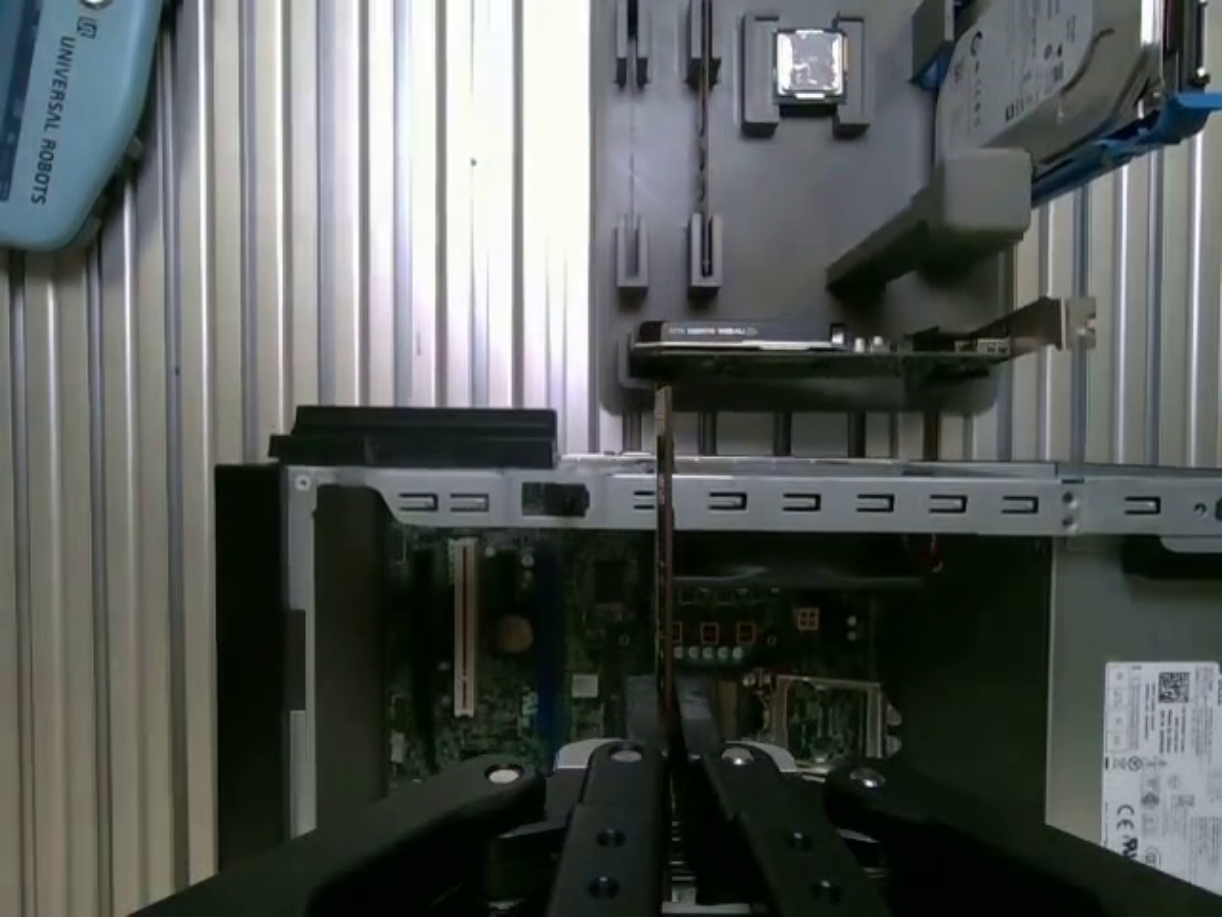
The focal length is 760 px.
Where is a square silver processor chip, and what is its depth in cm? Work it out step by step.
Location: (808, 52)
Endpoints: (776, 64), (842, 64)
Size in pixels = 842 − 776 = 66 px
True size ≈ 3.3 cm
Distance from the camera = focal length × true size ÷ size in pixels = 760 × 3.3 ÷ 66 = 38.0 cm
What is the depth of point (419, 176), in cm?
38.7
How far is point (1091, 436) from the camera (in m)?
0.396
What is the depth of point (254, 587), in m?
0.223
